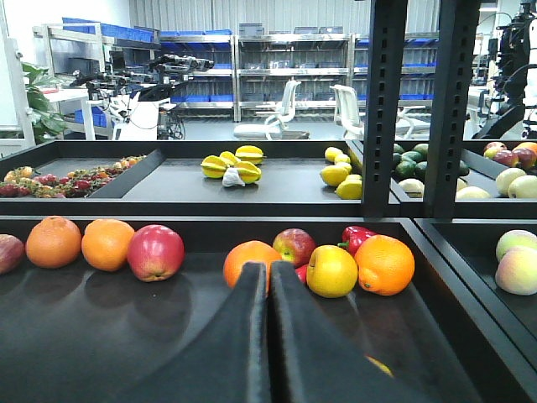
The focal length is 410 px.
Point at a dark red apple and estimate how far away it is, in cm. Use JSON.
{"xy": [12, 247], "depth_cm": 76.2}
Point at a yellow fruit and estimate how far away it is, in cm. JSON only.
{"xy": [213, 165], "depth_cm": 134.9}
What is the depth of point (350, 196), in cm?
110.2
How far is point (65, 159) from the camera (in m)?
1.648
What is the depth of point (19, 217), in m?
0.845
